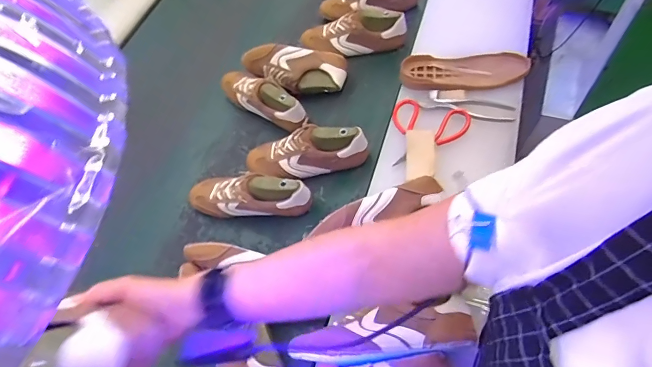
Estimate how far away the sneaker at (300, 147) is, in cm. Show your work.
Edge pixels: (246, 164), (366, 137)
Actual size across the line of sight ~ 25.6 cm
Size in the image = sqrt((366 - 246)**2 + (164 - 137)**2) = 123 px
Focal length ~ 380 px
Distance = focal length * actual size / size in the image = 380 * 25.6 / 123 = 79.1 cm
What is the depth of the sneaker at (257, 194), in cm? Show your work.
Edge pixels: (188, 195), (311, 193)
Actual size across the line of sight ~ 25.0 cm
Size in the image = sqrt((311 - 188)**2 + (195 - 193)**2) = 123 px
Distance = focal length * actual size / size in the image = 380 * 25.0 / 123 = 77.2 cm
